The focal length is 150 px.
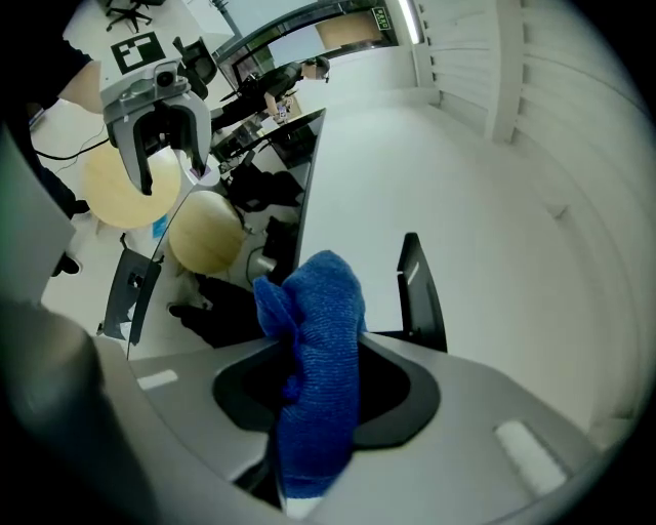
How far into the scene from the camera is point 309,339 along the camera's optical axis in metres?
0.08

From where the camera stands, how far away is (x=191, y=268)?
0.77 meters

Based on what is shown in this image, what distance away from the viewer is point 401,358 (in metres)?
0.06

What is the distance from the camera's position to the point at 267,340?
73 mm

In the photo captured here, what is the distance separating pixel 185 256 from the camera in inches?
29.26

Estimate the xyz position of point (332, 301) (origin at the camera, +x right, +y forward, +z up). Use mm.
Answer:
(2, 87, -26)

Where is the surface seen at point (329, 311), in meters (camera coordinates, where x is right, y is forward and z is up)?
(0.000, 0.084, -0.030)

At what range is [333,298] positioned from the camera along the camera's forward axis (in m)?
0.09

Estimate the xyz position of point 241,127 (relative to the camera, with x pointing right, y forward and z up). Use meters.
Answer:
(-0.776, 1.023, 1.150)

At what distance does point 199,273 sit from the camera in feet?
2.63

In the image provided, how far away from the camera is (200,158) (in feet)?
0.40

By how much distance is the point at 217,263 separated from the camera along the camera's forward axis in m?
0.95
